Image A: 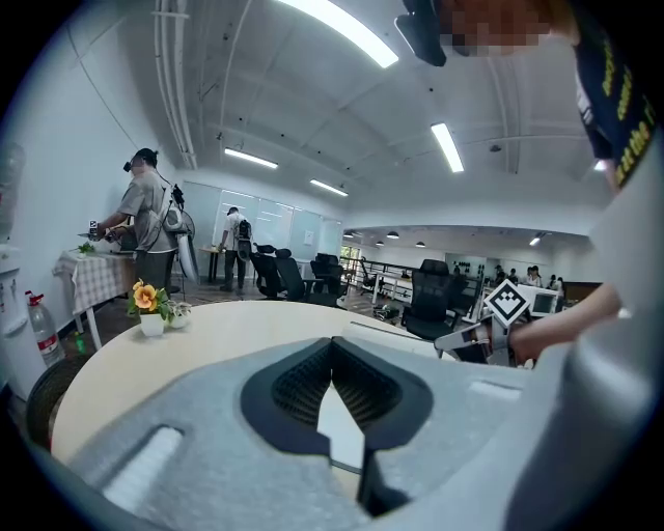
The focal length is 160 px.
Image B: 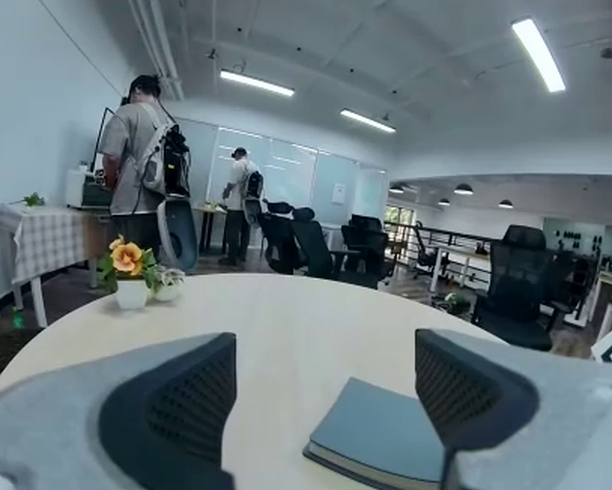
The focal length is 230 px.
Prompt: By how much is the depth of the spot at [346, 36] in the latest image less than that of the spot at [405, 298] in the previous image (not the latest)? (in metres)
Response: 1.58 metres.

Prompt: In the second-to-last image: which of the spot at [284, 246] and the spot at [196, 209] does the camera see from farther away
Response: The spot at [284, 246].

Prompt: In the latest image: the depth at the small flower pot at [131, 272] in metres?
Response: 0.40 metres.

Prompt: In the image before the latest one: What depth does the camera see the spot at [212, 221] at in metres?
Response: 3.39 metres.

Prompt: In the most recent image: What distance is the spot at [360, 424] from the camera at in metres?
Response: 0.24 metres.

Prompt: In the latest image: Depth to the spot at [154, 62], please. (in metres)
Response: 2.21 metres.

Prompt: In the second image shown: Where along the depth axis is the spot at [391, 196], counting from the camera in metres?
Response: 5.41 metres.

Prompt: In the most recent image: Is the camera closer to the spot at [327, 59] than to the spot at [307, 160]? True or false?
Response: True.

